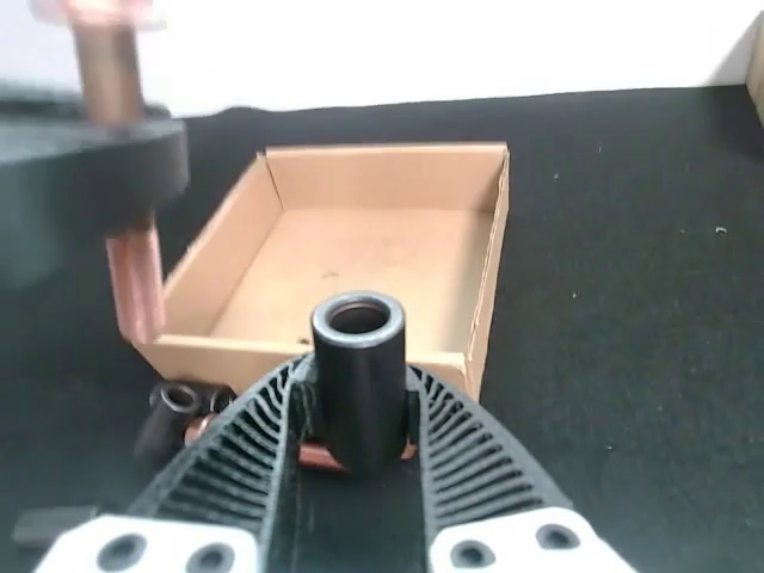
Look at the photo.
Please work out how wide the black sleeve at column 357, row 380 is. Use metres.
0.019 m

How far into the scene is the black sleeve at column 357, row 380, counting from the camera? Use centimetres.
10.8 cm

